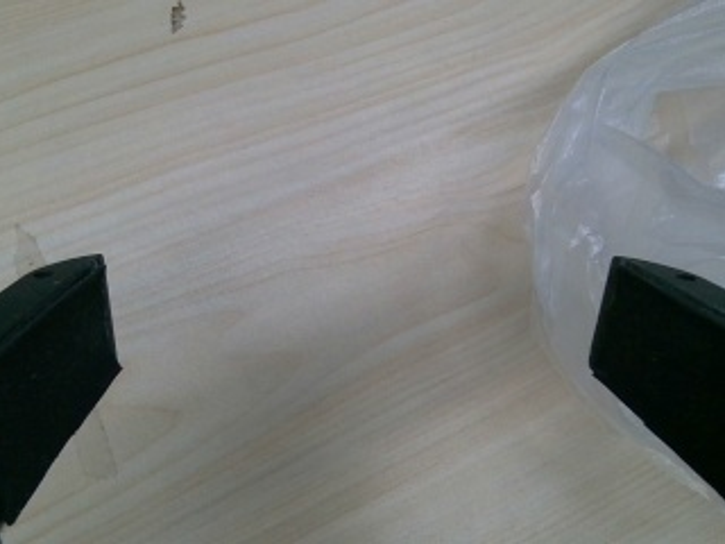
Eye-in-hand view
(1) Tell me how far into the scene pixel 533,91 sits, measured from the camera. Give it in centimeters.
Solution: About 20.1cm from the camera.
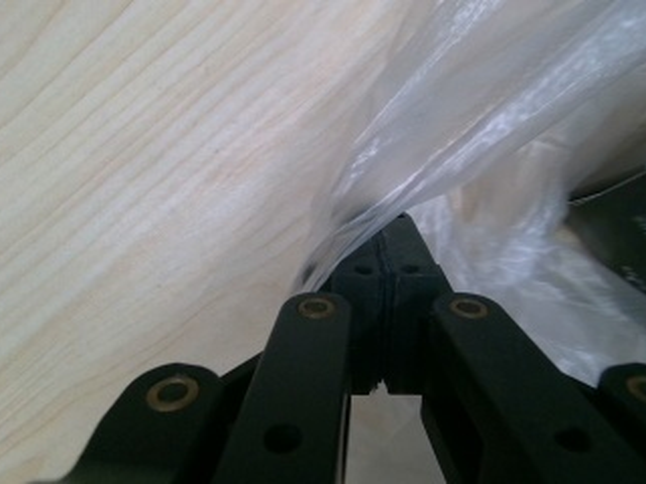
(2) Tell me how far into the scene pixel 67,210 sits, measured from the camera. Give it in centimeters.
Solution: About 14.8cm from the camera.
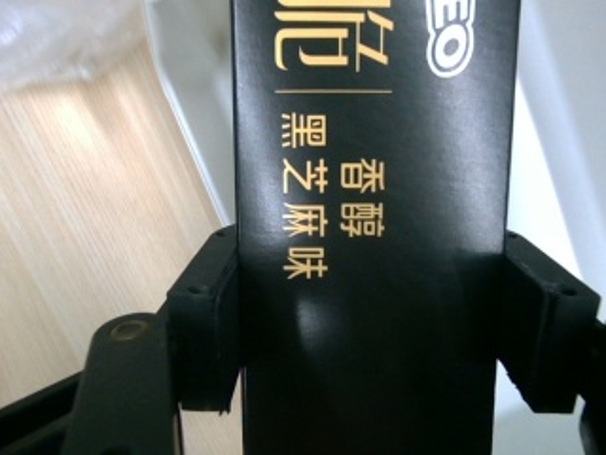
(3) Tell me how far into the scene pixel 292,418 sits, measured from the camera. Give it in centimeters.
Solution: About 8.8cm from the camera.
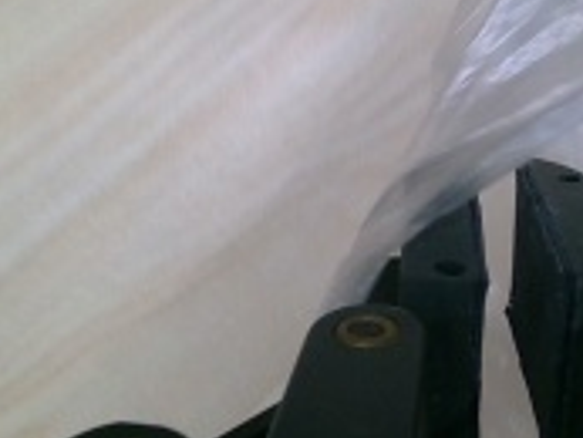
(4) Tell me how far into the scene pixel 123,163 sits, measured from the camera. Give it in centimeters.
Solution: About 17.5cm from the camera.
